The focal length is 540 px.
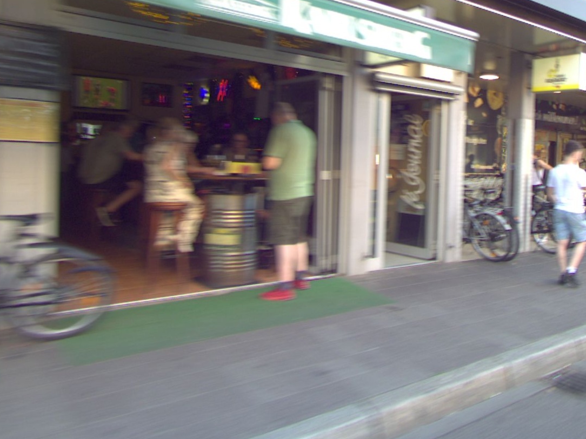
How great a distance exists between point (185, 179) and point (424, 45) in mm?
2619

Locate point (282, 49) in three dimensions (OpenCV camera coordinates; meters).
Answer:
(-0.11, -1.68, 5.47)

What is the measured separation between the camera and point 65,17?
14.5 feet

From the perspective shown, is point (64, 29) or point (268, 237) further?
point (268, 237)

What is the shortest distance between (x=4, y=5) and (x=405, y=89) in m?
4.02

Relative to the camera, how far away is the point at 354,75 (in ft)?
19.5

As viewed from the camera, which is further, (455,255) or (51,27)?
(455,255)

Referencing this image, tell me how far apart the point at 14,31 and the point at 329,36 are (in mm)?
2343

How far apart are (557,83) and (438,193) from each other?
96.5 inches

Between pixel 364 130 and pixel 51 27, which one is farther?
pixel 364 130

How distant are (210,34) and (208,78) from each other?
7198 mm

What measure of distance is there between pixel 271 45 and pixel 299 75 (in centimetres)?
85

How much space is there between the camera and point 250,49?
17.3ft

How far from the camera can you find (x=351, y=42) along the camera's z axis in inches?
145

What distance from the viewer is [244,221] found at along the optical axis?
5607 mm

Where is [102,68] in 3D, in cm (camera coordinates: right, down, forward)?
(-404, -315, 1198)

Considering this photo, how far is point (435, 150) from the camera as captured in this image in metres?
6.96

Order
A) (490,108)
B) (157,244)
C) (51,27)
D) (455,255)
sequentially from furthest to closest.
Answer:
(490,108) → (455,255) → (157,244) → (51,27)

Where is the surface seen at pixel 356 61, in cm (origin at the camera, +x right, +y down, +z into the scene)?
(71, -171, 589)

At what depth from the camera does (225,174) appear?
17.6 feet

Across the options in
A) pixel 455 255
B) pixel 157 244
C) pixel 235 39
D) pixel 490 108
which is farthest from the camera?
pixel 490 108

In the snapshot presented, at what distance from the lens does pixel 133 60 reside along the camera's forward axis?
10782 mm

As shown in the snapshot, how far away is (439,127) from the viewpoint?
22.8ft
